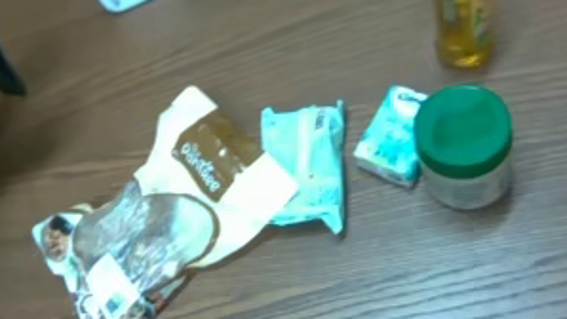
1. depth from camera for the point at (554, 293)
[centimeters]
45.5 cm.
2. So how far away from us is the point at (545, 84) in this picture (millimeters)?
530 mm.
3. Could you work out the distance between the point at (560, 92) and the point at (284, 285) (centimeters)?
27.5 cm.
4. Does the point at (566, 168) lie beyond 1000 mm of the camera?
Nope.
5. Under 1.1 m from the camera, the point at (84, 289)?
Yep.
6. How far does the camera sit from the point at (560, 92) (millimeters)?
522 mm.
